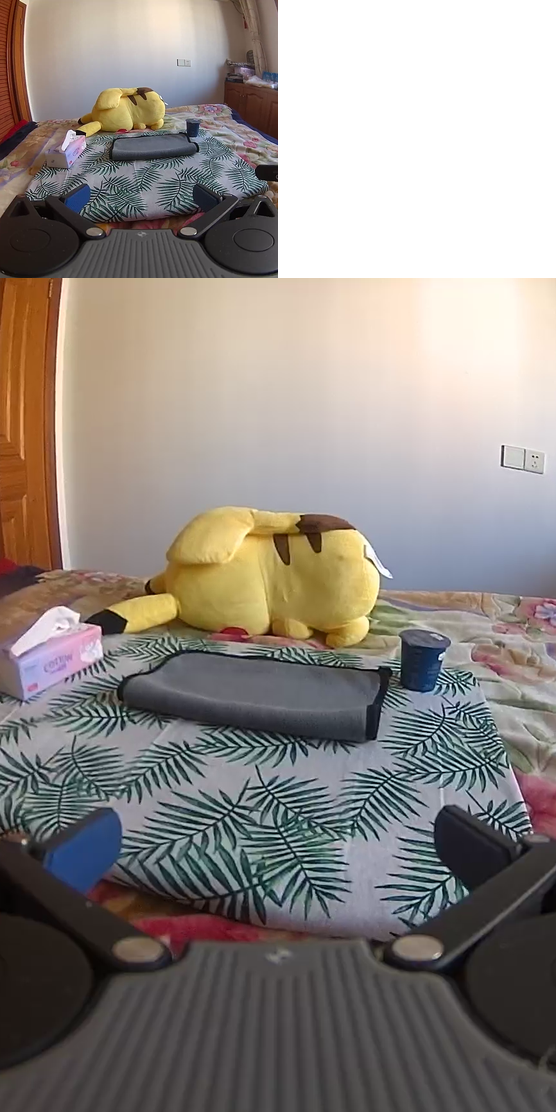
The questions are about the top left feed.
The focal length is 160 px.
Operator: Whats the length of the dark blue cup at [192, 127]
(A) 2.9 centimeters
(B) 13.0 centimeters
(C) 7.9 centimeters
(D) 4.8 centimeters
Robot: (C)
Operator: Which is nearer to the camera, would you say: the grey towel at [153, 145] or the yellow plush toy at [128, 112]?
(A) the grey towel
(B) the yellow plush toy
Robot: (A)
